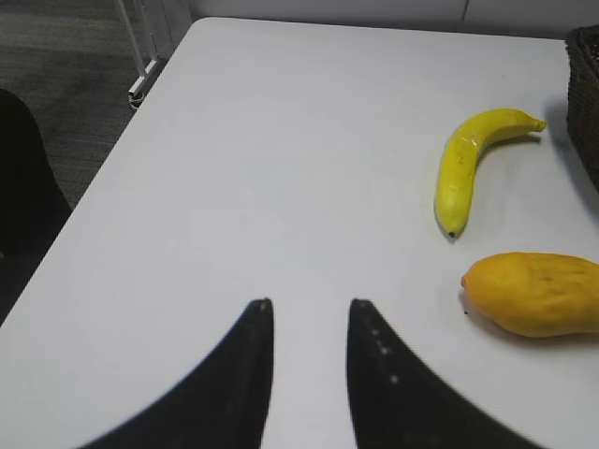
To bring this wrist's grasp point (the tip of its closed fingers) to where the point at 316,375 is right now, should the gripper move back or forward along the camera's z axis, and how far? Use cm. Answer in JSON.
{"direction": "forward", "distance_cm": 20.3}

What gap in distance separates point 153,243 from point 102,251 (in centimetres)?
4.4

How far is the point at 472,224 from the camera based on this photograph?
395mm

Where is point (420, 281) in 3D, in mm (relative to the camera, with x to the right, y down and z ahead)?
(95, 56, 362)

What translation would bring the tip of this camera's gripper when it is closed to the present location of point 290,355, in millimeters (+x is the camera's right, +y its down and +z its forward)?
(-9, 70, 212)

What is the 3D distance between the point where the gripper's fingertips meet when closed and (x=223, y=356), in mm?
37

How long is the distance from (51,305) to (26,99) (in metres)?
1.728

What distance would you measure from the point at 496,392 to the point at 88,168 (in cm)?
150.1

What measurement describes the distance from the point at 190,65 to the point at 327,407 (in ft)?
1.408

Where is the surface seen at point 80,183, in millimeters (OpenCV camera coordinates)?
(-705, -82, 1495)

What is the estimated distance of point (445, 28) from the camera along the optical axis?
1.975ft

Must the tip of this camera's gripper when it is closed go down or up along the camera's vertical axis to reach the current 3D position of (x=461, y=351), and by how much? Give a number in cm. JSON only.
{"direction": "down", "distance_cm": 6.5}

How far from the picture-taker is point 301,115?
0.494 m

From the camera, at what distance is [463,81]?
517 mm

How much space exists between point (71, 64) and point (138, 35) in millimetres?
496

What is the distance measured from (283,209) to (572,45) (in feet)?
0.967

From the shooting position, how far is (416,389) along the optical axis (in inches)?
3.10

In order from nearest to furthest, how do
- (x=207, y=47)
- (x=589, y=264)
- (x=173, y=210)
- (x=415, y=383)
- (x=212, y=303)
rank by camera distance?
(x=415, y=383), (x=589, y=264), (x=212, y=303), (x=173, y=210), (x=207, y=47)

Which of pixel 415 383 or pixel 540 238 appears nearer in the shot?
pixel 415 383

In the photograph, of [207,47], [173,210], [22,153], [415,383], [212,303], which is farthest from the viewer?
[22,153]

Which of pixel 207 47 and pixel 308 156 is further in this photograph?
pixel 207 47

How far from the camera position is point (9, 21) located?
2172mm

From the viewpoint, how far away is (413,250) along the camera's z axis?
14.96 inches

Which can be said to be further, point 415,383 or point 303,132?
point 303,132

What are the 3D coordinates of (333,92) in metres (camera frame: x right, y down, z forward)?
(0.038, -0.131, 0.516)

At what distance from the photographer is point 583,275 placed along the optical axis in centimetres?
30.0

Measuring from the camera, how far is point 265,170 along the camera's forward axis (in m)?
0.446
